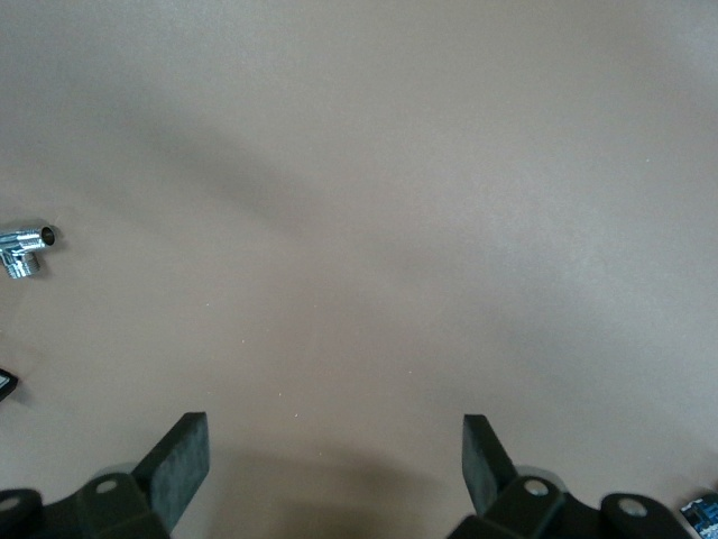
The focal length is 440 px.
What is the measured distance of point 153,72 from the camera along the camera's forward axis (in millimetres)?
301

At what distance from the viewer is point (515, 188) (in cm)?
33.3

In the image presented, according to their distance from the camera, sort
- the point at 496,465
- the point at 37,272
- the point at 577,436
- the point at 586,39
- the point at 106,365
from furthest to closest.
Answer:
1. the point at 577,436
2. the point at 106,365
3. the point at 37,272
4. the point at 586,39
5. the point at 496,465

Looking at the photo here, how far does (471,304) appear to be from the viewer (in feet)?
1.192

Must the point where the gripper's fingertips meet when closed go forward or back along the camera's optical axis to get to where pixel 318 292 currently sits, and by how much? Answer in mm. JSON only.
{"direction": "forward", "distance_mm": 191}

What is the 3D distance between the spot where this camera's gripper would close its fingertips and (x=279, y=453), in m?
0.271

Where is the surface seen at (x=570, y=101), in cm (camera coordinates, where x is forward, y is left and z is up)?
(31.4, -15.1, 12.6)

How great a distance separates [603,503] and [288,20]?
1.035 ft

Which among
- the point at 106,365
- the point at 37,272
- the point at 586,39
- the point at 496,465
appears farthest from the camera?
the point at 106,365

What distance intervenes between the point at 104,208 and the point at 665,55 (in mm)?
426

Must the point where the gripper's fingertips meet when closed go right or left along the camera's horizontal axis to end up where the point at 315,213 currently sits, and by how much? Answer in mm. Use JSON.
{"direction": "left", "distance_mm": 26}

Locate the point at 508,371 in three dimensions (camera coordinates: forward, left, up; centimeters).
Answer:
(38.4, -13.0, -8.6)

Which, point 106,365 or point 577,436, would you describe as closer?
point 106,365

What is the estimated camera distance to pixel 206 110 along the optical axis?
0.310m

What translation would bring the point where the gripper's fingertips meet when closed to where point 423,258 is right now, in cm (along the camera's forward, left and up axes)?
(18.5, -5.9, 7.5)

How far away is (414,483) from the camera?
421 mm

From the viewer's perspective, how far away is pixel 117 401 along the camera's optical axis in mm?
383

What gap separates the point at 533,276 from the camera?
0.357 metres

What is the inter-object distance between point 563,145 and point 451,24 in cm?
12.0

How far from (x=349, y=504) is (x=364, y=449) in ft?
0.222

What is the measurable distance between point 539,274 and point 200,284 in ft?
0.907

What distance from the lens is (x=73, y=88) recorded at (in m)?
0.303

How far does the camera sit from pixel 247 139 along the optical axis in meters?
0.317

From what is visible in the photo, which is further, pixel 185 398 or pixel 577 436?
pixel 577 436

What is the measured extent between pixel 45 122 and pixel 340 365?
28.9 centimetres

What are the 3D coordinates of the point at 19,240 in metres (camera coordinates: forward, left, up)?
(0.318, 0.253, 0.025)

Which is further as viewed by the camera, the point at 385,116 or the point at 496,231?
the point at 496,231
